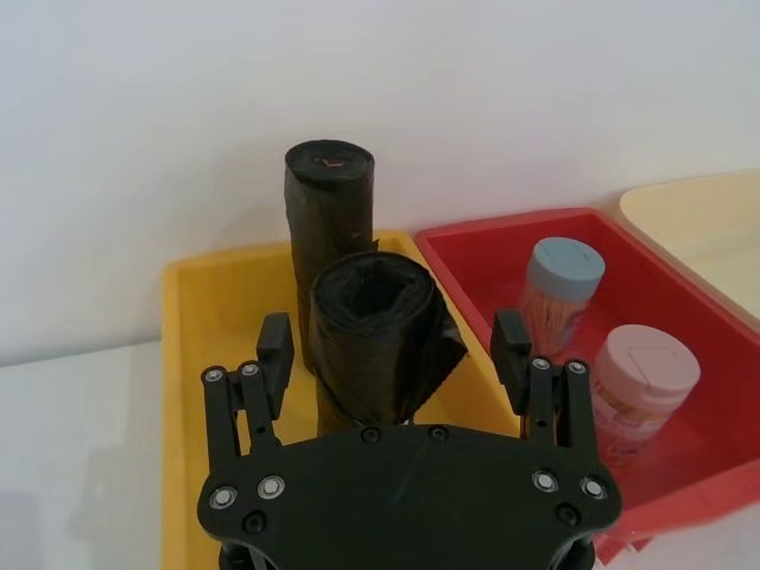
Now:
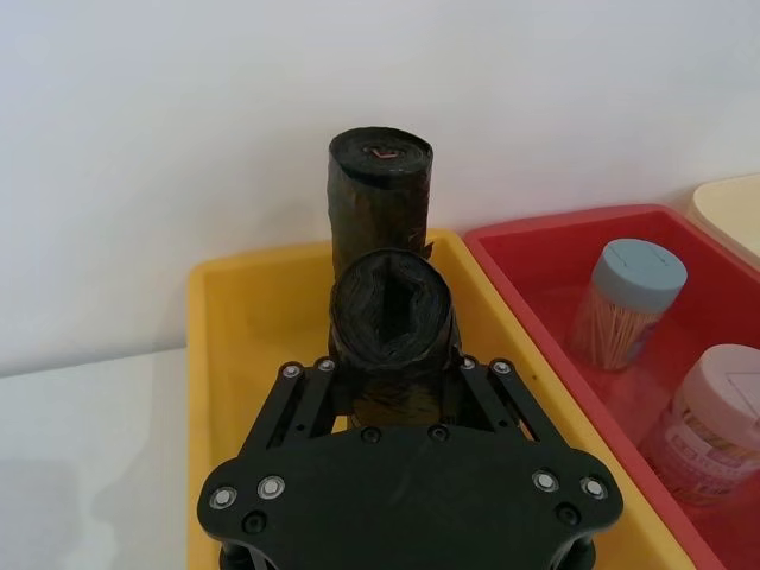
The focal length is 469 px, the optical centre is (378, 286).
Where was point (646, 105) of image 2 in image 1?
[571, 120]
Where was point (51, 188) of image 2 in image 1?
[33, 193]
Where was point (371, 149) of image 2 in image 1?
[321, 158]
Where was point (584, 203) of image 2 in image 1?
[524, 207]
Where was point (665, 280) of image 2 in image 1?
[586, 272]
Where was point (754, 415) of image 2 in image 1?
[645, 380]
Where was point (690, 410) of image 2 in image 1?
[600, 381]
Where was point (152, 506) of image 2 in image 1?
[129, 481]
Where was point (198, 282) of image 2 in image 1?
[171, 279]
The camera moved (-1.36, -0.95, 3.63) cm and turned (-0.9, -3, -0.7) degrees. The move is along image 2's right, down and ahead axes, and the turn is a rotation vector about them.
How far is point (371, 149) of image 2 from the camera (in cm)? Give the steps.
In image 1: (321, 158)
Lens distortion: small
With the camera's turn undone = (321, 158) rotated by (0.9, 3, 0.7) degrees = (347, 150)
Disparity in x = 347 - 371 = -24 px
Pixels from centre = 347 - 378 = -31 px
Depth = (focal length * move right - pixels from centre * move ahead) / disparity = (469 * (-1.36) - (-31) * 3.63) / (-24) = (-637.84 - (-112.53)) / (-24) = -525.31 / (-24) = 21.9 cm
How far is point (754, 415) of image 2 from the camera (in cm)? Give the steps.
In image 1: (645, 380)
Lens distortion: small
With the camera's turn undone = (645, 380) rotated by (0.9, 3, 0.7) degrees = (676, 379)
Disparity in x = 676 - 754 = -78 px
Pixels from centre = 676 - 378 = 298 px
Depth = (focal length * move right - pixels from centre * move ahead) / disparity = (469 * (-1.36) - 298 * 3.63) / (-78) = (-637.84 - 1081.74) / (-78) = -1719.58 / (-78) = 22.0 cm
